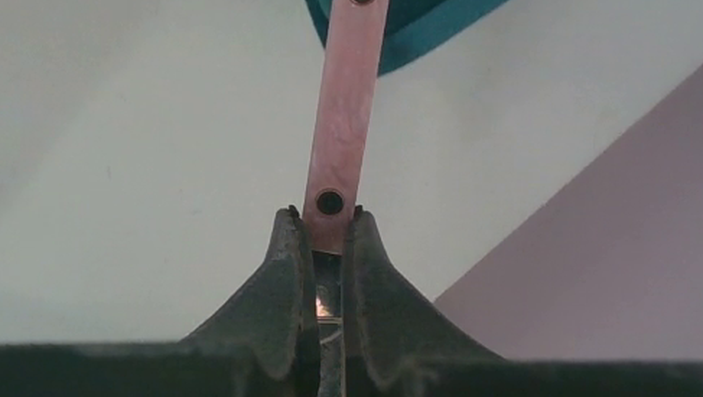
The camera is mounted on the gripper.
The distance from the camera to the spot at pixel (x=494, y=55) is 0.216 metres.
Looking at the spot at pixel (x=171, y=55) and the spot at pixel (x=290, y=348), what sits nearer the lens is the spot at pixel (x=290, y=348).
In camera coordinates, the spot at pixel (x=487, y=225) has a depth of 0.277 metres.
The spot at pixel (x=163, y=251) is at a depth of 0.239 metres.
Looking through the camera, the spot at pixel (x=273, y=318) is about 0.085 metres away.
